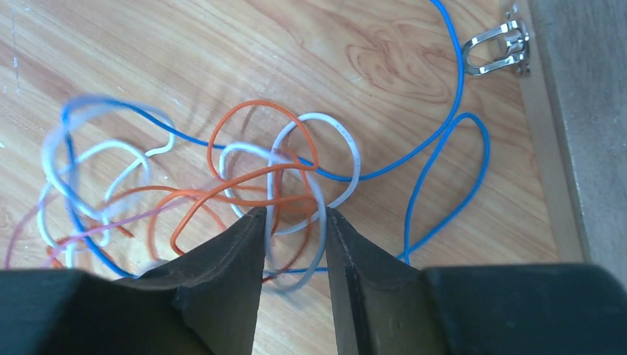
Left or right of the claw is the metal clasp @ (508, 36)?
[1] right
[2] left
[1] right
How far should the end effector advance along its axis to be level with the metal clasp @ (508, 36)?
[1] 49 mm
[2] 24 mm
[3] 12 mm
[2] 24 mm
